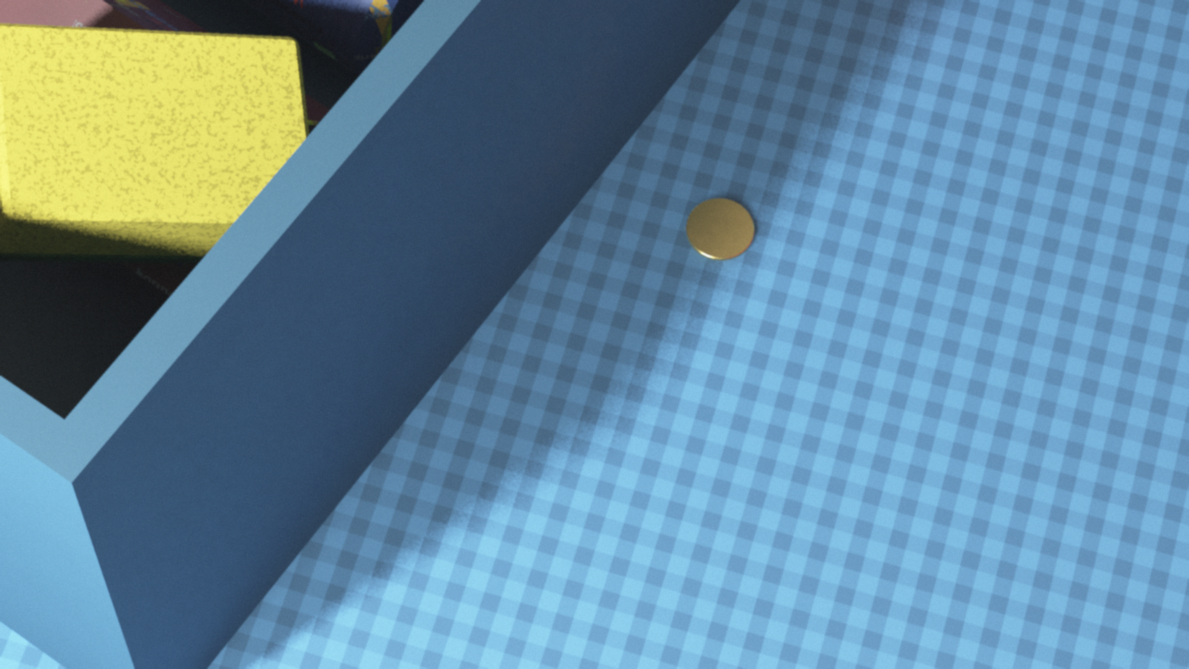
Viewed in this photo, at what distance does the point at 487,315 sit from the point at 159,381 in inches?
10.46

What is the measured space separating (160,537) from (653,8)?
10.49 inches

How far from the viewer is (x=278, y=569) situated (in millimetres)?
946

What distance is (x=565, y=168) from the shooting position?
97.7 centimetres

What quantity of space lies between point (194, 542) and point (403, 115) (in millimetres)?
152

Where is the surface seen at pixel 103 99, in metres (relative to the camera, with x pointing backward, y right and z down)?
(-0.870, -0.153, -0.073)

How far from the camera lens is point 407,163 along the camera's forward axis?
2.697 feet

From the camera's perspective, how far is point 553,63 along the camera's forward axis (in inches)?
35.18

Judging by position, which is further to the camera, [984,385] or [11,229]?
[984,385]

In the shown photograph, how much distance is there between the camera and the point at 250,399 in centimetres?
81.9

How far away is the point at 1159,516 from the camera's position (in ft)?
3.20

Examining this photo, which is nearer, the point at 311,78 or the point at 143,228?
the point at 143,228

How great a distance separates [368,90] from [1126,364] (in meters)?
0.34

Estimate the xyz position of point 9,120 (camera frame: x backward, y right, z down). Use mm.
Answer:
(-855, -179, -66)

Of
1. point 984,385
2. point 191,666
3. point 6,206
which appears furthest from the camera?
point 984,385

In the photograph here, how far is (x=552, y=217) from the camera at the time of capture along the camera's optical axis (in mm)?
999

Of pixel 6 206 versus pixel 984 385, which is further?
pixel 984 385

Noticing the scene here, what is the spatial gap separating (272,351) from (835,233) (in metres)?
0.28

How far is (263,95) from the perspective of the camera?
89.3 centimetres

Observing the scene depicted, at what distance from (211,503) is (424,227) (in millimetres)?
109

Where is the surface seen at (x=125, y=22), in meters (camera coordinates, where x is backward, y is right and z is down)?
(-0.933, -0.156, -0.104)

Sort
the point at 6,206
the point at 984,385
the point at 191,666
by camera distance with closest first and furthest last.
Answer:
the point at 6,206
the point at 191,666
the point at 984,385

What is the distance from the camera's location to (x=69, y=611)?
2.823 ft
